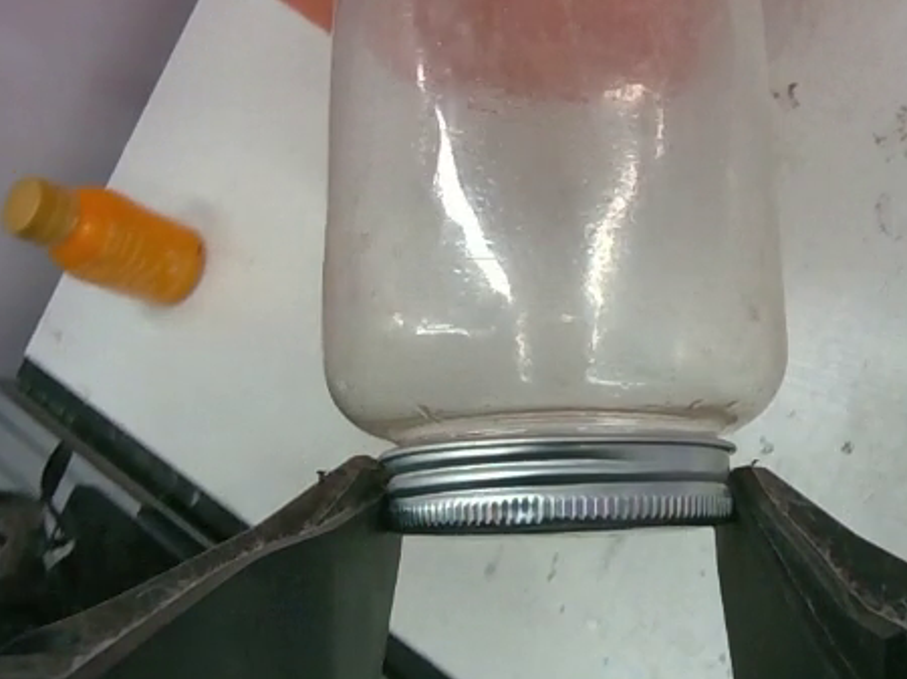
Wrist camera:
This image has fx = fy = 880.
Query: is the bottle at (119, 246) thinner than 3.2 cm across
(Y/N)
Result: N
